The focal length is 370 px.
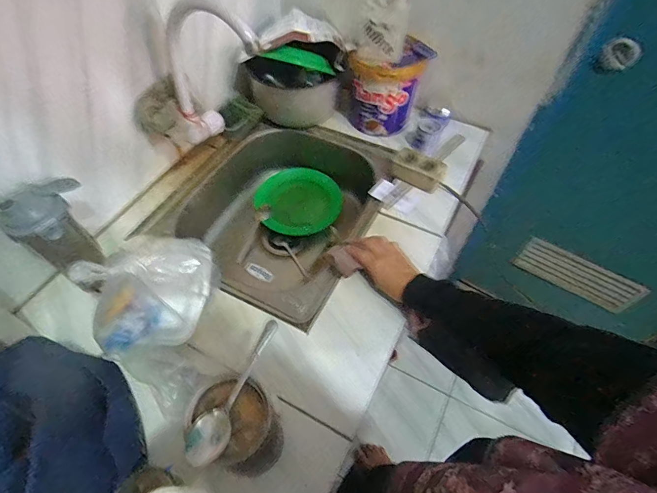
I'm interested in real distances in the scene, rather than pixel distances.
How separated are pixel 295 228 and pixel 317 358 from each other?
37.9cm

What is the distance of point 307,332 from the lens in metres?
0.597

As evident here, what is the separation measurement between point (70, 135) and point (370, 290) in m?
0.554

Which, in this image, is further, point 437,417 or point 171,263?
point 437,417

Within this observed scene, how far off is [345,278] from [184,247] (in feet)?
0.900

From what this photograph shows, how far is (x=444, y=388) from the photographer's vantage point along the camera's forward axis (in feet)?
4.343

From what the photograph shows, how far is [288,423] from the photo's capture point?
0.518 m

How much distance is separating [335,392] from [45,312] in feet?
1.685

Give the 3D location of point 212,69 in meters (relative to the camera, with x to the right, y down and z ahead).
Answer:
(-0.259, -0.393, 0.817)

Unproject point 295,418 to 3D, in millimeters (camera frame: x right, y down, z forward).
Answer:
(-48, 248, 522)

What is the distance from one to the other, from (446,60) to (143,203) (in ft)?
2.502

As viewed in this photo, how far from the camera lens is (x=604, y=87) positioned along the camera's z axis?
741 millimetres

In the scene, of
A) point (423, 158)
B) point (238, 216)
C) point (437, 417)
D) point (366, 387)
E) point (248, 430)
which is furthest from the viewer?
point (437, 417)

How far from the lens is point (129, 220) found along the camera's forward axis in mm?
727

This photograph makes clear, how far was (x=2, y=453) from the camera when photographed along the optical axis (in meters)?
0.349

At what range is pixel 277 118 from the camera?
90.0 centimetres

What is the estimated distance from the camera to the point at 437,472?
14.22 inches

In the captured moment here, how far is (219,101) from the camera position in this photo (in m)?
0.867

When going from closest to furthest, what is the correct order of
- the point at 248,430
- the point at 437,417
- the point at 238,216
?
the point at 248,430
the point at 238,216
the point at 437,417

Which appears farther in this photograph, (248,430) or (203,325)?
(203,325)

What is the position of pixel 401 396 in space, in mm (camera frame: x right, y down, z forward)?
(253, 526, 1287)

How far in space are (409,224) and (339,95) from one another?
35.8 cm

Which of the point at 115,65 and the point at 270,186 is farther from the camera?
the point at 270,186
